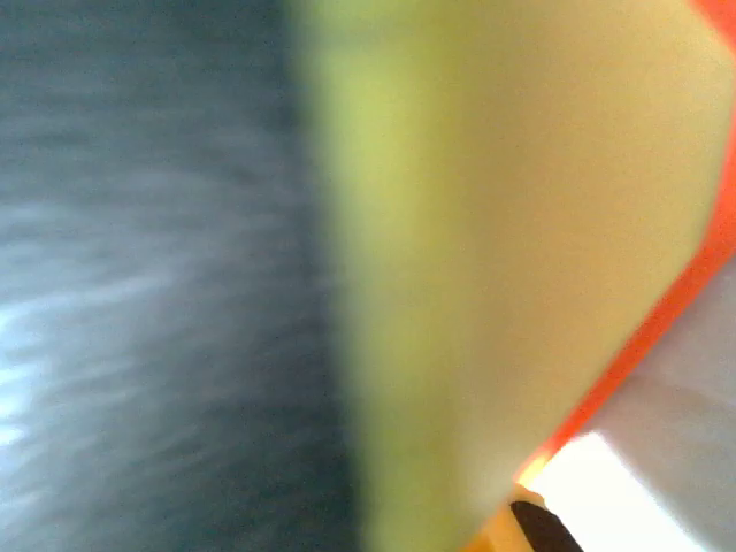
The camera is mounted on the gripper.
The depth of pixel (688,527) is 0.080m.
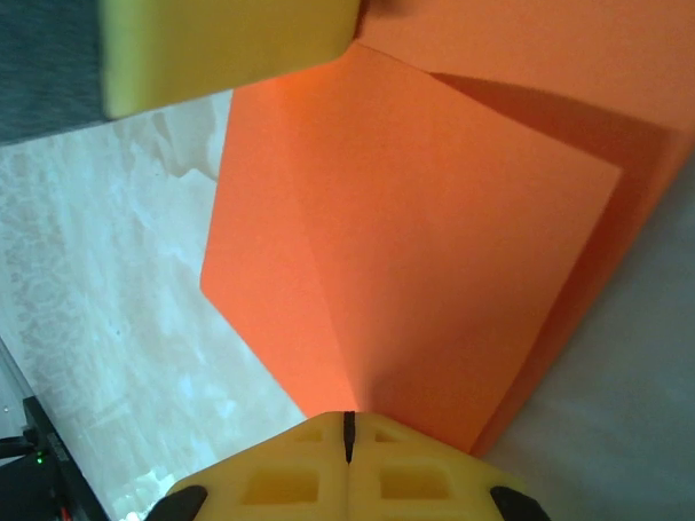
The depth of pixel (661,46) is 0.055m.
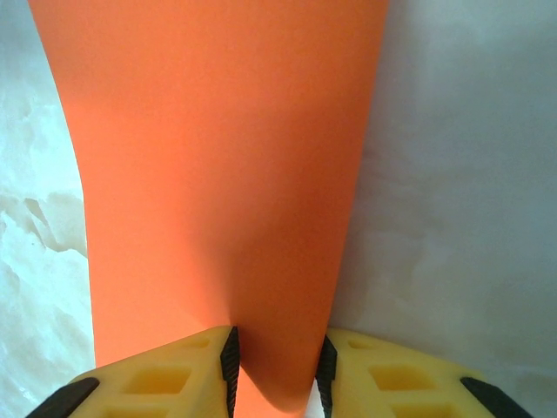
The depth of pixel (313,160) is 0.074m.
